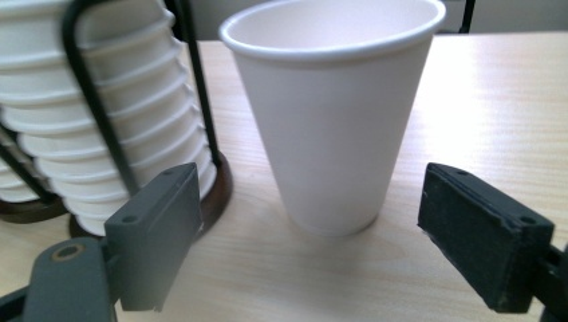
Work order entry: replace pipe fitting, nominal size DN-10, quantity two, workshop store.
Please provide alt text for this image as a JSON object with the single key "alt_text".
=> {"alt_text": "A robotic gripper positioned around a plain white cup on a light wooden tabletop, beside stacked white cups."}
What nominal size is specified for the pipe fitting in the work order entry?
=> The nominal size specified for the pipe fitting is DN-10.
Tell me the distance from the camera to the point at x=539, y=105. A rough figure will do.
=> 24 cm
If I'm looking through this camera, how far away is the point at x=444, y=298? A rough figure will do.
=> 13 cm
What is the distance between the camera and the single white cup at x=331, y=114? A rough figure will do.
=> 11 cm
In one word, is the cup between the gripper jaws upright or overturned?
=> Upright
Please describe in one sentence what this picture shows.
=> A white cup stands on a light wooden surface between the dark jaws of a gripper, with stacks of similar white cups in a dark-framed rack to the left.
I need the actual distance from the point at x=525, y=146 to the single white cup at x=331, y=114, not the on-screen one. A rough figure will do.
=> 18 cm
